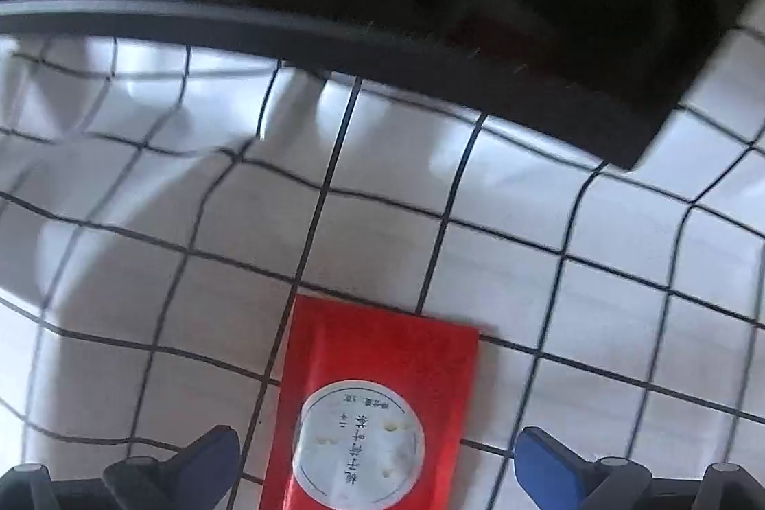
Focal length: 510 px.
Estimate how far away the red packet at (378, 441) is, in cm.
18.1
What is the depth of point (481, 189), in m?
0.174
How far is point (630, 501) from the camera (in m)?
0.072
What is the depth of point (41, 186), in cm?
17.5
